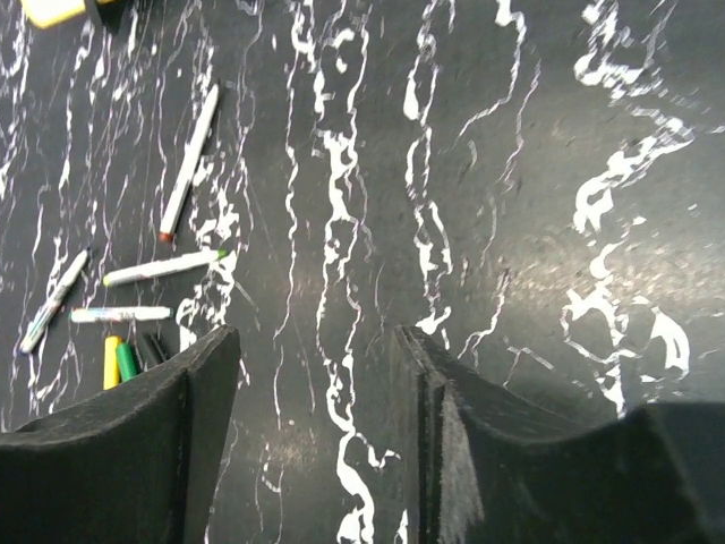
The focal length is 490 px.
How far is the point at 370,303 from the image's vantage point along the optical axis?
0.301 meters

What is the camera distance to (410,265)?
0.292 m

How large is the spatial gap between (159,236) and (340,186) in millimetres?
172

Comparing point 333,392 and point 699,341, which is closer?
point 699,341

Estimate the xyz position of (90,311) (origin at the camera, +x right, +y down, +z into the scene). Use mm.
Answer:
(-238, 34, 416)

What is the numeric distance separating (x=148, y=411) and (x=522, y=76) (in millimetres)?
270

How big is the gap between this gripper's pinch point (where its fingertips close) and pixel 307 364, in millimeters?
173

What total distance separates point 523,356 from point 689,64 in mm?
162

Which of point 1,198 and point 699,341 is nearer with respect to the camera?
point 699,341

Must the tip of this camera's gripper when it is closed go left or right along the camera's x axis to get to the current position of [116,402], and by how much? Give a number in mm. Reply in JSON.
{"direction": "left", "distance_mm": 28}

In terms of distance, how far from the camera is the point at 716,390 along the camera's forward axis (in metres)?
0.218

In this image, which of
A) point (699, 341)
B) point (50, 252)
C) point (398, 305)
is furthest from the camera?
point (50, 252)

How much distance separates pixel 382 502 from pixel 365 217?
0.170m

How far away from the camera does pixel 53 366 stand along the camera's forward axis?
0.441 metres

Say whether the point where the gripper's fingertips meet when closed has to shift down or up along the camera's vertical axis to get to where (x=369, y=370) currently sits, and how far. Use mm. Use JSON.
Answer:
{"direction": "down", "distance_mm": 40}

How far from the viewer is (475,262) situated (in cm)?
27.5

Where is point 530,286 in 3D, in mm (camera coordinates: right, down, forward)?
(87, 7, 260)

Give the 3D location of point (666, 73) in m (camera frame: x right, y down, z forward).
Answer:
(0.148, -0.097, 0.245)

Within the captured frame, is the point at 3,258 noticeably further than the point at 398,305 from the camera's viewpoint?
Yes

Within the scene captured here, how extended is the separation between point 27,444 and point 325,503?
279 millimetres

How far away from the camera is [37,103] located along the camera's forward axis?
0.520 meters

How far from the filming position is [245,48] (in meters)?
0.383

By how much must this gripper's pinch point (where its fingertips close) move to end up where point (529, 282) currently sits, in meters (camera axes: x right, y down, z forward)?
(0.102, -0.013, 0.112)

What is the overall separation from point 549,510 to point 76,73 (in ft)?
1.929

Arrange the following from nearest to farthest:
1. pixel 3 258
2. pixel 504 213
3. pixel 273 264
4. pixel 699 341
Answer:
pixel 699 341 < pixel 504 213 < pixel 273 264 < pixel 3 258

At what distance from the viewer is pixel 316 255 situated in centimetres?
32.4

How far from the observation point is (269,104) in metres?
0.363
